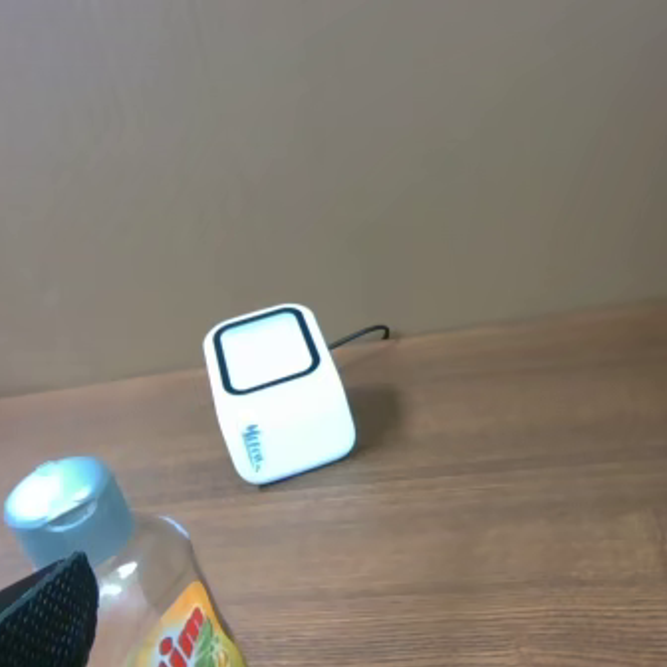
Suppose one were moved onto the camera's line of sight to the other, both keeping their distances. Which of the white barcode scanner or the bottle seen at [163, 664] would do the blocking?
=> the bottle
Adding atmospheric haze in post, where far objects fade toward gray, which of the white barcode scanner or the bottle seen at [163, 664] would keep more of its original color?
=> the bottle
Which way, left or right, should the bottle seen at [163, 664] be pushed, as seen from the camera, to bring it to the middle of the picture?
=> right
